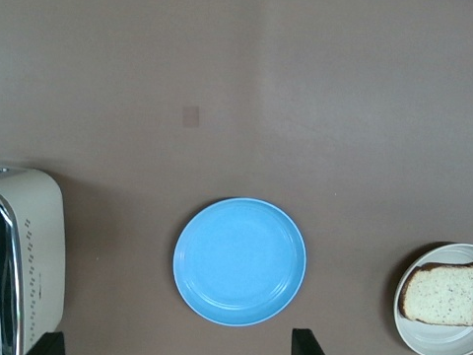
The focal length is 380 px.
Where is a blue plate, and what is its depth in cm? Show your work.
Pixel: (239, 256)
Edge pixels: (173, 262), (305, 262)
Apparent size = 305 - 173 = 132 px
Physical size ≈ 19.9 cm
Distance = focal length * physical size / apparent size = 380 * 19.9 / 132 = 57.3 cm
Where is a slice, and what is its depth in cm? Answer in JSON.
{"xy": [441, 294], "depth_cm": 60.3}
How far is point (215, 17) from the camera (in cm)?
53.0
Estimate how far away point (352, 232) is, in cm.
59.8
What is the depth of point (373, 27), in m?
0.551
